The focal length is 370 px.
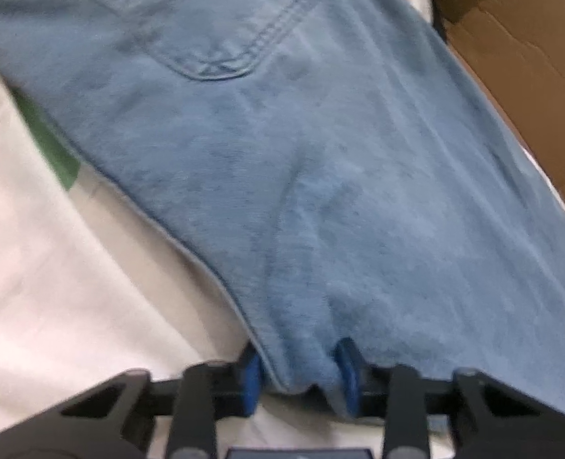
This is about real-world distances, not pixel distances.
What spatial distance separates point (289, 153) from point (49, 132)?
10.6 cm

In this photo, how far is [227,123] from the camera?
154mm

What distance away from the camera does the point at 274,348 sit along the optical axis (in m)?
0.12

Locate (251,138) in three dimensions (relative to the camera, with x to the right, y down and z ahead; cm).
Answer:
(-1.4, -4.0, 15.6)

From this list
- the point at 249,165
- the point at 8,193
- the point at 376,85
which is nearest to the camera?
the point at 8,193

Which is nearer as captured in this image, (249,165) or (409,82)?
(249,165)

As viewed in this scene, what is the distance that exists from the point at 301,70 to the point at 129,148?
106 mm

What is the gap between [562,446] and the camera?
0.04 meters

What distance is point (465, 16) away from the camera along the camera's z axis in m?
0.46

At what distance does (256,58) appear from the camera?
17.6 cm

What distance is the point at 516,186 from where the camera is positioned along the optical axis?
258mm

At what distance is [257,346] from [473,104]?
260 millimetres

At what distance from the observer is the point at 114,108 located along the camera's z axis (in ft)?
0.44

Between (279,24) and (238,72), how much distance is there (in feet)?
0.17

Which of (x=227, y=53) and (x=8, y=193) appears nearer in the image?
(x=8, y=193)

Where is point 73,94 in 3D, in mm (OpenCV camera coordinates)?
(-87, -57, 127)

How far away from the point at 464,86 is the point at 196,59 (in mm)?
217

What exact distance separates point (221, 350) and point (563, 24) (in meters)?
0.58

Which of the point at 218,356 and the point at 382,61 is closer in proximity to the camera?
the point at 218,356

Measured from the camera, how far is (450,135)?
0.792 ft

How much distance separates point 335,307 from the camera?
0.14 metres

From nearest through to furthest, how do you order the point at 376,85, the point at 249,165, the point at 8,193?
the point at 8,193, the point at 249,165, the point at 376,85

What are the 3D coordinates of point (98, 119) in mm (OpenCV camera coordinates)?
(-75, -45, 130)
